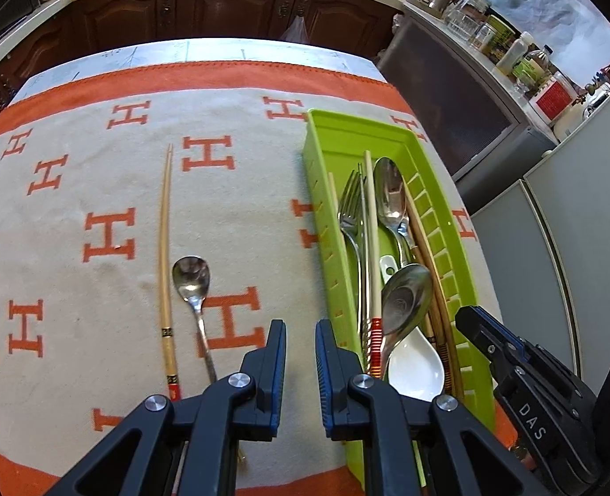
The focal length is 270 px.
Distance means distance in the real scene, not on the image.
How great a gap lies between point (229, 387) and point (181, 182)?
0.600 ft

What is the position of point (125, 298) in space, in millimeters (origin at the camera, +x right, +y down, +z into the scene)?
(-124, 34, 156)

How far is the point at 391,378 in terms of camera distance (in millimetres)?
171

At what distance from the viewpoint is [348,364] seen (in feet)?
0.298

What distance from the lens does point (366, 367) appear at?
6.27 inches

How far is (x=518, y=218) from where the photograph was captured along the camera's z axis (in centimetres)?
46.1

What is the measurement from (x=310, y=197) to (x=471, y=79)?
24.93 inches

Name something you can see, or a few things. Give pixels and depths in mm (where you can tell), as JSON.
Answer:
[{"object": "fork", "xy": [351, 208], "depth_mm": 215}, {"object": "white ceramic spoon", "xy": [417, 368], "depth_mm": 177}, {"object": "bench", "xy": [254, 208], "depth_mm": 212}, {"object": "slotted lime plastic tray", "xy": [320, 137]}]

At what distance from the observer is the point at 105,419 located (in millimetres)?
116

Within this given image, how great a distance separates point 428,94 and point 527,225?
0.463 meters

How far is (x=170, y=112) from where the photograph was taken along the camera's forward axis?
23.5cm

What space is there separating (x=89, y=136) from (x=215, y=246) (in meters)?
0.196

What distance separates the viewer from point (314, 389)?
167 millimetres

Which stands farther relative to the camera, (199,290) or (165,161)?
(165,161)

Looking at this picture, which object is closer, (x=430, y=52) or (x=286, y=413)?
(x=286, y=413)

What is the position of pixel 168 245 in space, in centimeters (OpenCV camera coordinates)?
(-9.9, -0.2, 18.0)

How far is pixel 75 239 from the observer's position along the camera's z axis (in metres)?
0.159

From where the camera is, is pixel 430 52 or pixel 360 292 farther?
pixel 430 52
